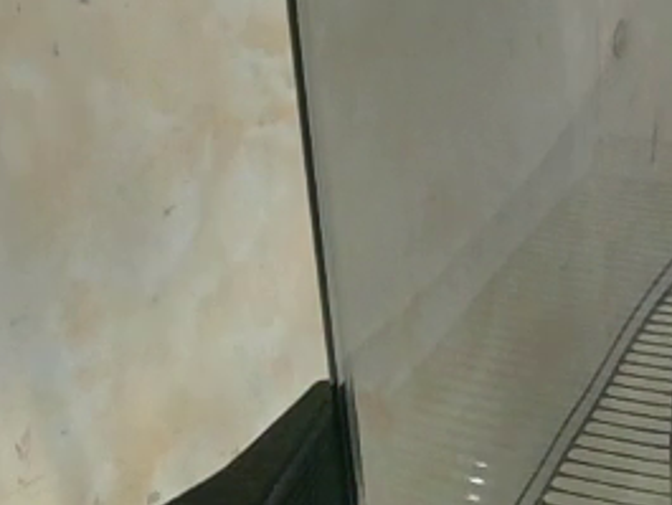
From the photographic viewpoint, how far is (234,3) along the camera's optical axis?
0.671 ft

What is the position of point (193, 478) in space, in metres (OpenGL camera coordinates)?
(-0.025, -0.041, -0.206)

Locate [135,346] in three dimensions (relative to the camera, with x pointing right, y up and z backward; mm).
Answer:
(-32, -16, -190)

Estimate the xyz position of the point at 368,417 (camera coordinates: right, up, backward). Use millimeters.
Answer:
(4, -20, -135)

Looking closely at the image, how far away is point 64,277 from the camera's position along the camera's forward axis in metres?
0.176

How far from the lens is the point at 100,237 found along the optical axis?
0.182 meters

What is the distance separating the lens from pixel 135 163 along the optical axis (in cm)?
18.7

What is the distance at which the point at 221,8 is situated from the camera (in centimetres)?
20.2

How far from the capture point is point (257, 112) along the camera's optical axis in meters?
0.213

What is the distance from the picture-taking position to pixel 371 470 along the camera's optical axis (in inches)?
5.35

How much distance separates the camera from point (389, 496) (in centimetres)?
13.6

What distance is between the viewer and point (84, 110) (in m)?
0.177
